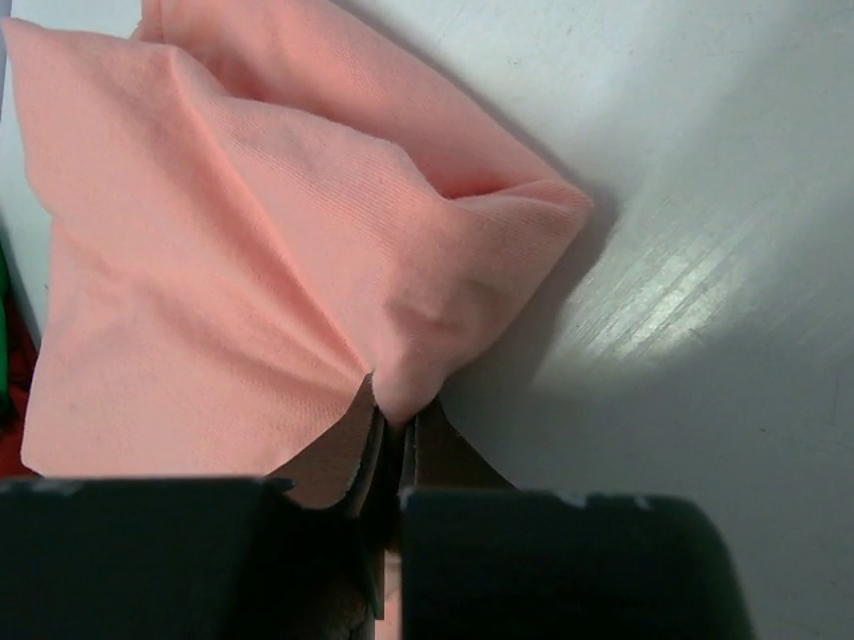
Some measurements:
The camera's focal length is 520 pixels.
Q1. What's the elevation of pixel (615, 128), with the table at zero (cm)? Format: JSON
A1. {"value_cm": 0.0}

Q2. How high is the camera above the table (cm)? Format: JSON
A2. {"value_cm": 11.3}

